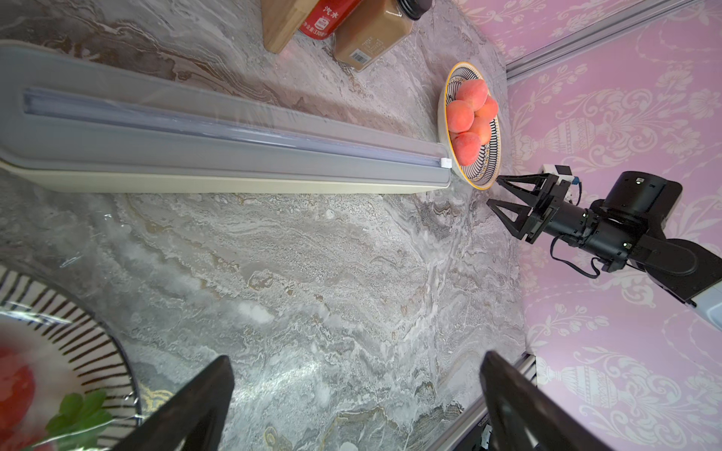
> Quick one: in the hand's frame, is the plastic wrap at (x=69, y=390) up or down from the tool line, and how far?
Go 5.1 centimetres down.
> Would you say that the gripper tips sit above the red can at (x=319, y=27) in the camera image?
No.
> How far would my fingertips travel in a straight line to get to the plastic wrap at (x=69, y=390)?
Distance is 16.7 centimetres.
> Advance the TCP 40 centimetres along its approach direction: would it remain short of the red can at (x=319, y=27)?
no
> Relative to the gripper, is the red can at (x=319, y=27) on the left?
yes
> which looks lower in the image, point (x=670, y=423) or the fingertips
Point (x=670, y=423) is lower in the image.
